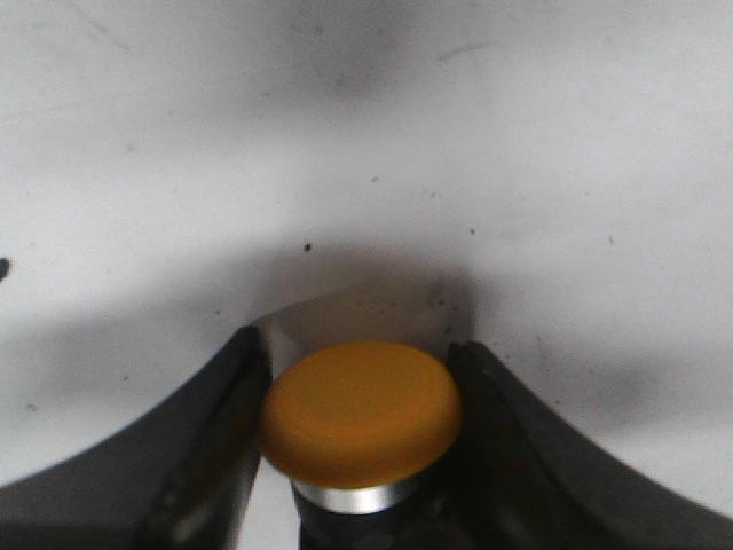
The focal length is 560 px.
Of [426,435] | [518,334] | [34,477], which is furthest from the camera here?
[518,334]

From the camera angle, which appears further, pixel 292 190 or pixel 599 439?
pixel 599 439

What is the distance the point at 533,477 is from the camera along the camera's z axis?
0.260 ft

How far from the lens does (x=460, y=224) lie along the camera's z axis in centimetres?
11.2

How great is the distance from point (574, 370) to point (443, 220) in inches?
1.78

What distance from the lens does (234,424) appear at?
0.304 ft

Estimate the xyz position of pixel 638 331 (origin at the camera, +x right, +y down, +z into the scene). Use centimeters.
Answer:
(5.8, 1.8, 12.1)

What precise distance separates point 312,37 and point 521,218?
0.173 ft

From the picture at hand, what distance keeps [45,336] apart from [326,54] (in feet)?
0.259

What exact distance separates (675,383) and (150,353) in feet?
0.372

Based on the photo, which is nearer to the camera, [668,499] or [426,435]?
[668,499]

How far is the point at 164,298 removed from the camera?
0.113m

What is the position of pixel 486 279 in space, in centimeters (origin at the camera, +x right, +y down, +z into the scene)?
(2.4, 0.6, 11.6)

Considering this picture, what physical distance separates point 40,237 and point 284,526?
8.3 centimetres

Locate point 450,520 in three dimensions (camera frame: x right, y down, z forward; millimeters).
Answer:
(15, 49, 102)

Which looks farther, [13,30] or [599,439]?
[599,439]

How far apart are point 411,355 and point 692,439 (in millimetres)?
73

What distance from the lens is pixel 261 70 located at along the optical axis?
10.2 centimetres

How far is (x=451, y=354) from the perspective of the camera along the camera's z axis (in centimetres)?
11.5

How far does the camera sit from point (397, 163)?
0.354 feet

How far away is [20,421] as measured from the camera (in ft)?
0.391

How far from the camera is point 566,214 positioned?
0.113 metres

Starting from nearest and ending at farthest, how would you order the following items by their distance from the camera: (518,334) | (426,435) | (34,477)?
(34,477) < (426,435) < (518,334)
